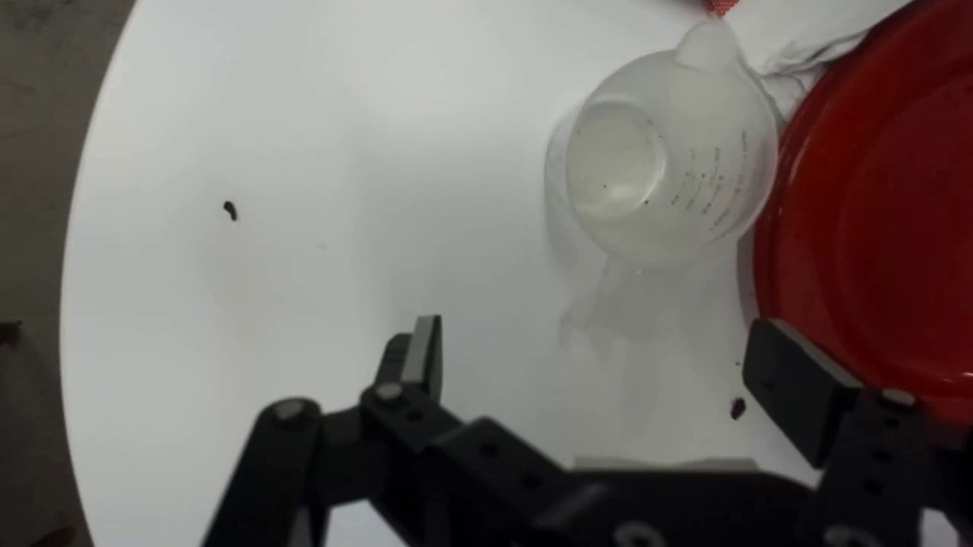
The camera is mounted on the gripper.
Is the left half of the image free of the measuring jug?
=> yes
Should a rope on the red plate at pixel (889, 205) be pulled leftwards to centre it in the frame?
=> yes
